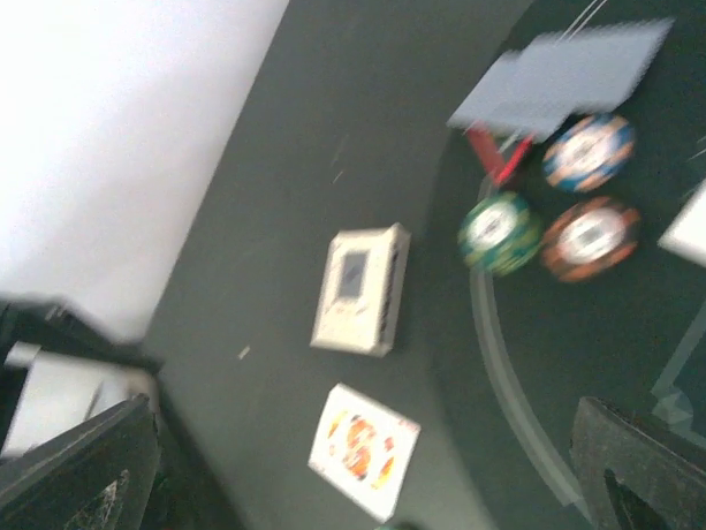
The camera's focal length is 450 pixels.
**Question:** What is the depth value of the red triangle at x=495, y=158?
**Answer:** 11.7 inches

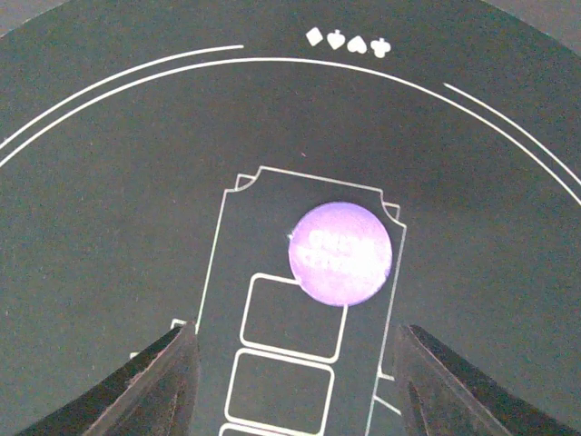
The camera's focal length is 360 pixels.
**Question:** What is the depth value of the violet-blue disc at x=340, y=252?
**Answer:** 6.3 inches

